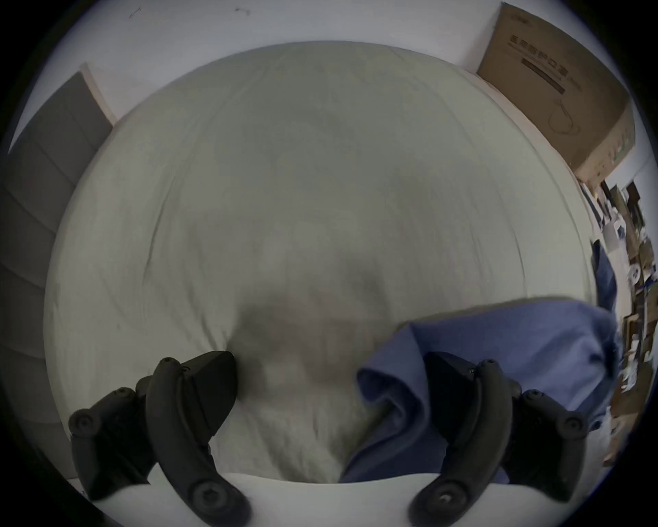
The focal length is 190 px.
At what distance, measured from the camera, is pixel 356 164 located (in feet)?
0.41

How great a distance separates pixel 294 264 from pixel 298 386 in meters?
0.06

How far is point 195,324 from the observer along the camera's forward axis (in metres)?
0.09

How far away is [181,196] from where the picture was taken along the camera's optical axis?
0.12 m

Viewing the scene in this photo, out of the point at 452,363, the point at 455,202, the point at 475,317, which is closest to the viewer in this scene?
the point at 452,363

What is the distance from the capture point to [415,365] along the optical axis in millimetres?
76

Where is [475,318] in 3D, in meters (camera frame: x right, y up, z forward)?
(0.085, -0.032, 0.090)

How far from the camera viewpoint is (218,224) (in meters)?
0.11

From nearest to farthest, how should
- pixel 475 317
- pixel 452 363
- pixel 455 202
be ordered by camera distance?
pixel 452 363 → pixel 475 317 → pixel 455 202

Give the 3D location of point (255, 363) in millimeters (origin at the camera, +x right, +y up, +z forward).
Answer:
(-37, -49, 84)

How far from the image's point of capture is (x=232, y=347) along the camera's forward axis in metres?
0.09

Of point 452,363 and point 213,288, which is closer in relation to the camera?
point 452,363

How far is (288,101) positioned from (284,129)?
0.06 meters

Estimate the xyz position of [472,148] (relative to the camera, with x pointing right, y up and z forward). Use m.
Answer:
(0.150, 0.122, 0.143)

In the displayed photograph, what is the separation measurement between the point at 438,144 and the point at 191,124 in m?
0.27

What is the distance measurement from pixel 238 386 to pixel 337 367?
0.172ft

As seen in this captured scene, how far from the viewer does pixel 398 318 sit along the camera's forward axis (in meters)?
0.09

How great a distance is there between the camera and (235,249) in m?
0.10

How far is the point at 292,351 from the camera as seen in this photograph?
3.40 inches

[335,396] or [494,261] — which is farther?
[494,261]

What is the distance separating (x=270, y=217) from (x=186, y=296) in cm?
7.0

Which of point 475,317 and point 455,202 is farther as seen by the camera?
point 455,202

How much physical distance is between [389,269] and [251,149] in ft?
0.45
